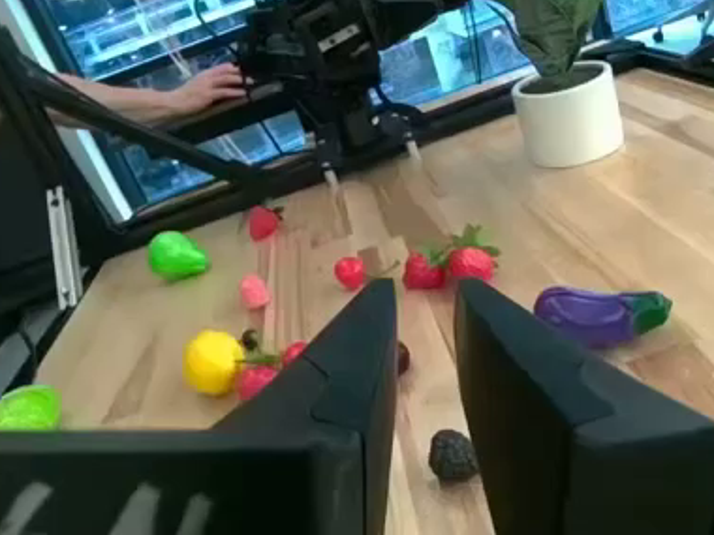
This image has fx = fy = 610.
Would moving the gripper rightward in the image take it from the small dark berry near x=451, y=453 toward the lemon near x=215, y=353?
=> No
After mirroring the image left-to-right, would the small dark berry near x=451, y=453 sit to the left or right of the lemon near x=215, y=353?
=> Left
